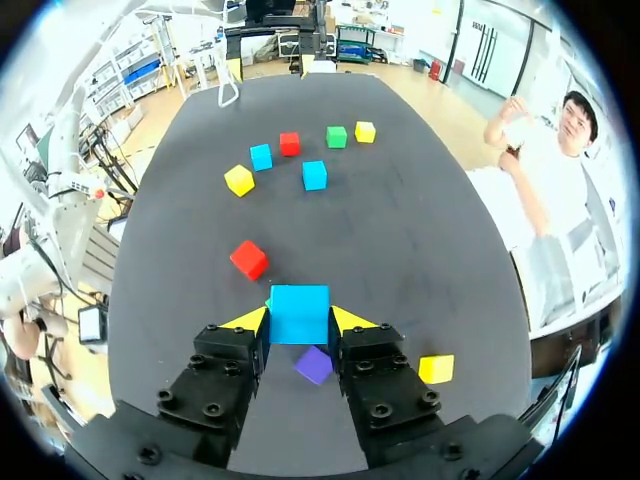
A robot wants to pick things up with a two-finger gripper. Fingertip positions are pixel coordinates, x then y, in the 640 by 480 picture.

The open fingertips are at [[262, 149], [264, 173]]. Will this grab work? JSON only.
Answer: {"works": true}

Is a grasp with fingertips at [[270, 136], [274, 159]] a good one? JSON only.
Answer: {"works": false, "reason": "finger_hits_object"}

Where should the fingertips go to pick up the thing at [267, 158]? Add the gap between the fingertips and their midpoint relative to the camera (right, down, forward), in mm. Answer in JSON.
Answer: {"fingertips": [[246, 165], [277, 157]], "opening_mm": 52, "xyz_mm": [-72, -118, 332]}

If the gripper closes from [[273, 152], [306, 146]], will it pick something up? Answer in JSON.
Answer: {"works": true}

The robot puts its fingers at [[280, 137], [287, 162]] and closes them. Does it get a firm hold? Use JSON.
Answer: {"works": true}

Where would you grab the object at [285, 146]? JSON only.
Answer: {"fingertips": [[275, 150], [304, 146]]}

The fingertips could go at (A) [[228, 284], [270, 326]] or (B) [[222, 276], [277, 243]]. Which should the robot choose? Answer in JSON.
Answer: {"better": "B", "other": "misses"}

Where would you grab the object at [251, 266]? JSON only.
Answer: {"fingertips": [[235, 247], [270, 283]]}

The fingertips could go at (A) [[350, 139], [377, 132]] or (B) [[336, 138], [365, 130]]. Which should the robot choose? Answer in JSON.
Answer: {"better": "A", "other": "blocked"}

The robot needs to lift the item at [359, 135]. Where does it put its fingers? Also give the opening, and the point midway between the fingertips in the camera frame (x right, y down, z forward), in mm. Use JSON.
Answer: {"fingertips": [[351, 135], [376, 137]], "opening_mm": 51, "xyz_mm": [112, -187, 369]}

